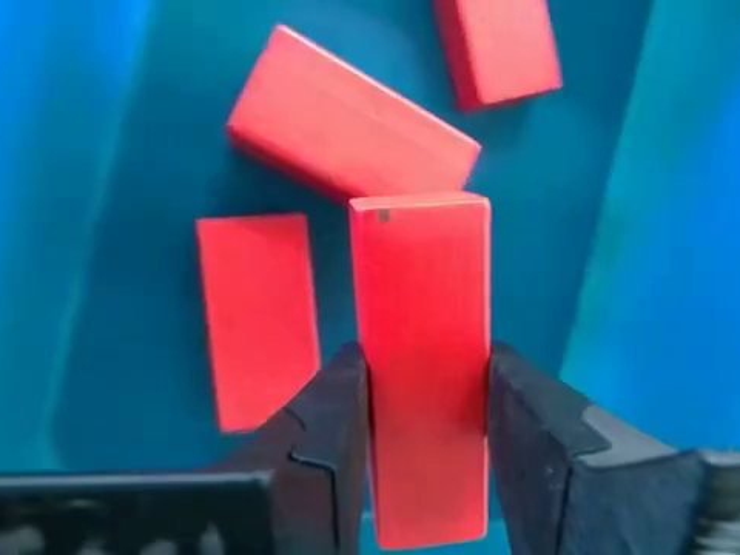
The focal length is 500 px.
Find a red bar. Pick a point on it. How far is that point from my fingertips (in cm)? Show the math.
Where the fingertips would meet: at (423, 364), depth ≈ 10.9 cm
Red bar: at (319, 121), depth ≈ 12.7 cm
Forward = object depth - fingertip depth = 12.7 - 10.9 = 1.8 cm
Right of the fingertips ≈ -2.5 cm
Down from the fingertips ≈ -5.9 cm
Distance = √(forward² + right² + down²) = √(1.8² + (-2.5)² + (-5.9)²) = 6.7 cm
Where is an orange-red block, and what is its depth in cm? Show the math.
Position in the image: (258, 279)
Opposite edges: (208, 326), (315, 315)
Size in pixels = √((315 - 208)² + (326 - 315)²) = 108 px
Real size ≈ 3.0 cm
Depth = focal length × real size / size in pixels = 500 × 3.0 / 108 = 13.9 cm
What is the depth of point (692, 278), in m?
0.201
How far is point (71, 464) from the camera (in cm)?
14.8
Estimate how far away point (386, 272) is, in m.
0.091
